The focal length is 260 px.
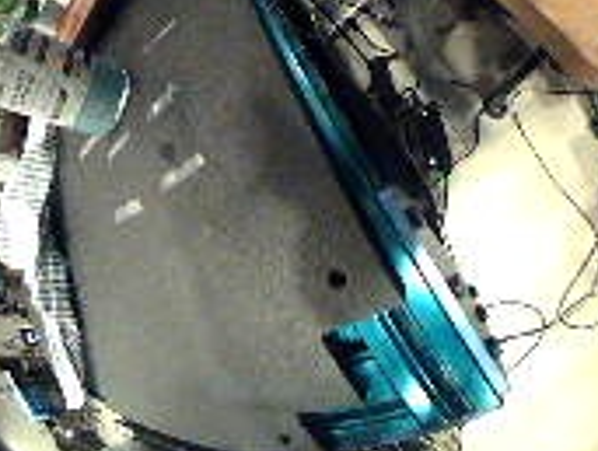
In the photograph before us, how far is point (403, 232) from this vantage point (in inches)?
4.88

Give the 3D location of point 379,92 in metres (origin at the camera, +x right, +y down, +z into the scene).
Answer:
(0.275, -0.446, 0.792)

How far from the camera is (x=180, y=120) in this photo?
172 millimetres

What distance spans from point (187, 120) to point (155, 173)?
0.158ft

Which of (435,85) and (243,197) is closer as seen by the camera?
(243,197)

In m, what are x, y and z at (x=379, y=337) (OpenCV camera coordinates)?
(0.038, 0.059, 0.133)

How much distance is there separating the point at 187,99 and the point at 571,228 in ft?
3.609

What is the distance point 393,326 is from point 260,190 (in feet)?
0.323

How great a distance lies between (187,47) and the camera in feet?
0.553

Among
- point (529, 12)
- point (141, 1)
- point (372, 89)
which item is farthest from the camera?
point (372, 89)

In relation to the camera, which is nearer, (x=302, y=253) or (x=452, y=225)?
(x=302, y=253)

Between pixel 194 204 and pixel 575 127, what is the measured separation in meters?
1.097

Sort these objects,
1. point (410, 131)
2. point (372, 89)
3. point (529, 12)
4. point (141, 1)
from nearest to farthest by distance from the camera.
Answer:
point (529, 12) < point (141, 1) < point (410, 131) < point (372, 89)

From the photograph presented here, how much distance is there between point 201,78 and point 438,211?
0.800m

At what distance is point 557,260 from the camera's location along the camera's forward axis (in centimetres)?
66.8

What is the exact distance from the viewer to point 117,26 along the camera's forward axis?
0.239m

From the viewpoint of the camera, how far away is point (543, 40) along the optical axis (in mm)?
82

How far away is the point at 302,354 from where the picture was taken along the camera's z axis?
14.4cm

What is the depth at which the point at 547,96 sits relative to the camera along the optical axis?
1.884 ft

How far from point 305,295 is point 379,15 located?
106.8cm

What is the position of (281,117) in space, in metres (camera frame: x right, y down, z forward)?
(-0.011, -0.057, 0.133)

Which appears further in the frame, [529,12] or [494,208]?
[494,208]

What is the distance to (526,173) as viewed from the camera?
26.63 inches
